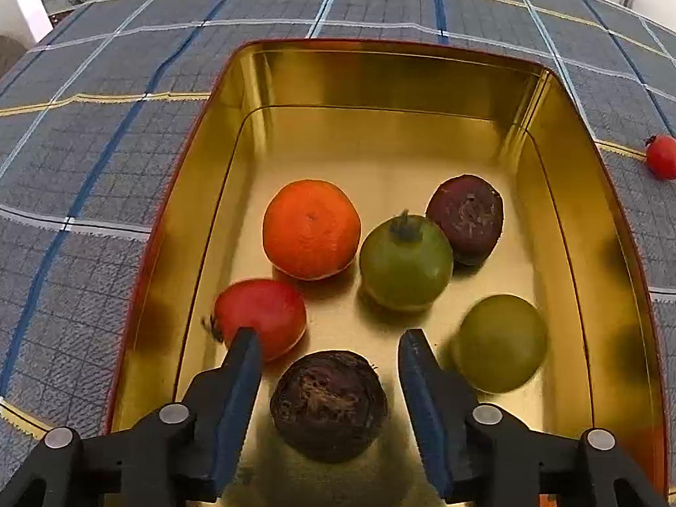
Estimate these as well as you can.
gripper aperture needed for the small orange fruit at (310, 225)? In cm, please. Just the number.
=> 3.8
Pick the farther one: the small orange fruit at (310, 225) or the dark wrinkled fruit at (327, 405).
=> small orange fruit
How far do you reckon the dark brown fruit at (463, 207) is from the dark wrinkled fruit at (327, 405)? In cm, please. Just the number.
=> 9.7
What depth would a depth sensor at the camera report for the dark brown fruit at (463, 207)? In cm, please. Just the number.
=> 16.0
